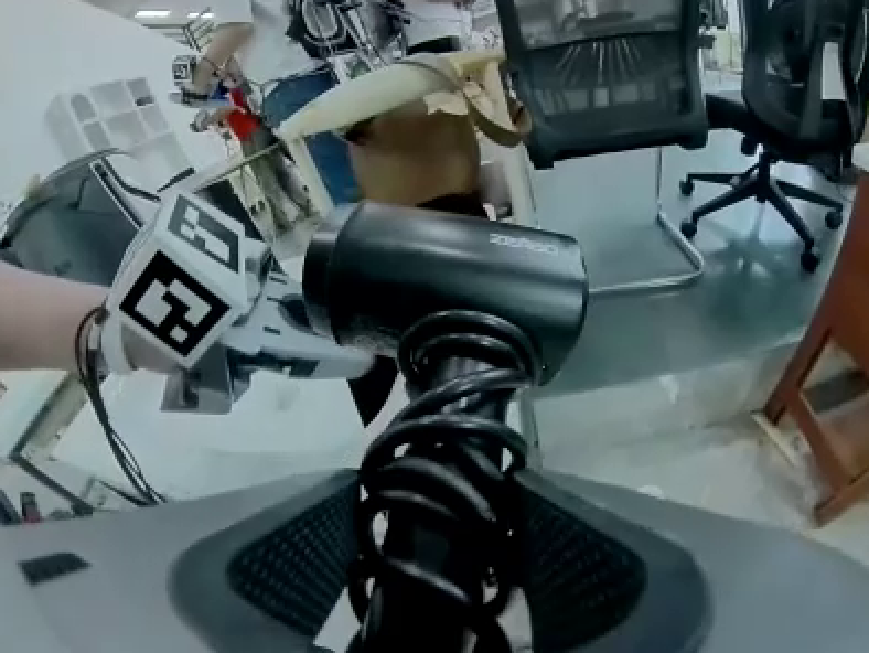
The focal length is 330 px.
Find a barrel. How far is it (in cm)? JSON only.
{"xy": [448, 285], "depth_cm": 12.0}
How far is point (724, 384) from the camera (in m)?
0.660
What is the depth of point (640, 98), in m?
0.639
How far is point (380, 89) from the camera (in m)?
0.402
